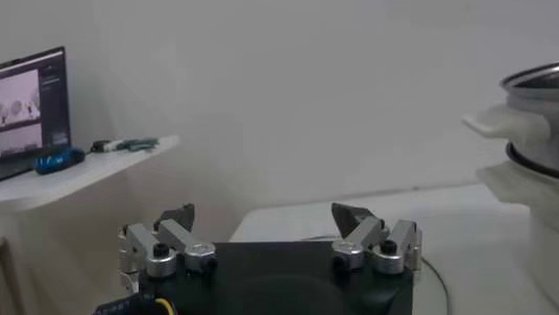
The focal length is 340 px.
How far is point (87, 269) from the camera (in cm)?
89.2
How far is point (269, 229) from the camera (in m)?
0.654
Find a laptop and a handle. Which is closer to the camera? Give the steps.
Laptop: pixel (9, 103), depth ≈ 73.3 cm
Handle: pixel (510, 124), depth ≈ 28.8 cm
Compare the depths: 28.8 < 73.3
Closer to the camera: handle
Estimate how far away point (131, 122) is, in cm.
79.3
